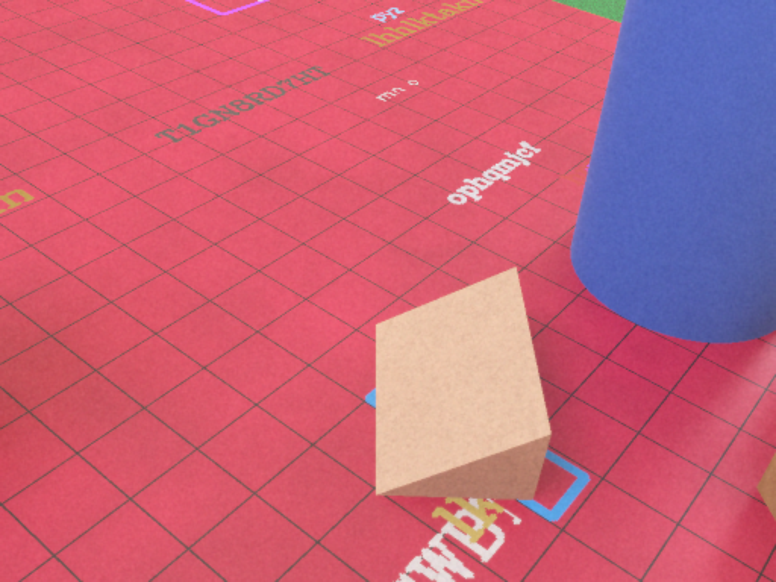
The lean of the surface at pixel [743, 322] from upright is 1°.
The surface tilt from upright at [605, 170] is 1°.
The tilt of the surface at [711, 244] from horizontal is 89°.
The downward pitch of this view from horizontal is 39°.
